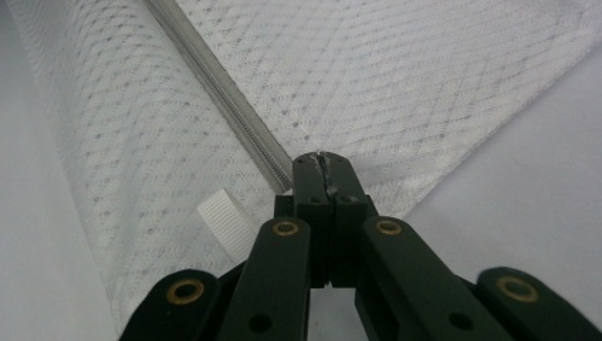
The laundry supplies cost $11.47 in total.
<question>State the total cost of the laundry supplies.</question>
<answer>The laundry supplies cost $11.47 in total.</answer>
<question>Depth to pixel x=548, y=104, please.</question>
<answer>I'd estimate 110 mm.</answer>
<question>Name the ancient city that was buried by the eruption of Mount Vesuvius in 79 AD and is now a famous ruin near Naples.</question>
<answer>The city was Pompeii.</answer>
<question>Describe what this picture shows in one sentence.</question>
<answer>A black robotic gripper is closed over a white mesh fabric item with a grey zipper, lying on a pale surface.</answer>
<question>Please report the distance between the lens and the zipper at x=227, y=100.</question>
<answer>129 mm or so.</answer>
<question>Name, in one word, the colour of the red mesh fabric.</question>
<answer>White</answer>
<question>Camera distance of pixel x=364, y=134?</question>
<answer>It's roughly 119 mm from the lens.</answer>
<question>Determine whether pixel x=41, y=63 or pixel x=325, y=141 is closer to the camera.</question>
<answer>Closer: pixel x=325, y=141</answer>
